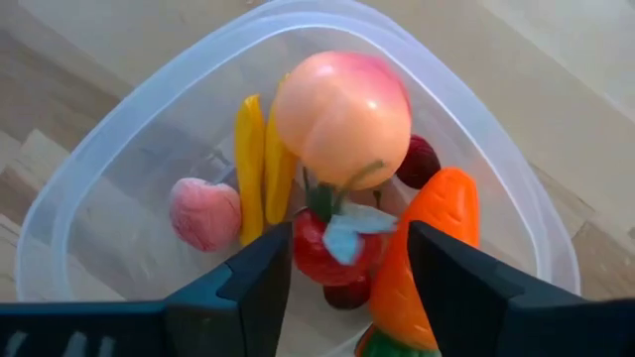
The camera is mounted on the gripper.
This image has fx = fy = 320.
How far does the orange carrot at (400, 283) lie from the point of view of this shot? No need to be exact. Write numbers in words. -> Twelve centimetres
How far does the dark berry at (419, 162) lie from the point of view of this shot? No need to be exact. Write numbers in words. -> Fourteen centimetres
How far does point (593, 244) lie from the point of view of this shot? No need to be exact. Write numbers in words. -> Sixteen centimetres
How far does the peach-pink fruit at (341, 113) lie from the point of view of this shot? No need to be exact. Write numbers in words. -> Eleven centimetres
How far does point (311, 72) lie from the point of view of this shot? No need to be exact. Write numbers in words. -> Eleven centimetres
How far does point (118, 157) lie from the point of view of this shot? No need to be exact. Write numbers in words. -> Fifteen centimetres
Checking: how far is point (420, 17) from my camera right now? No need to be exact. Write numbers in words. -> Sixteen centimetres
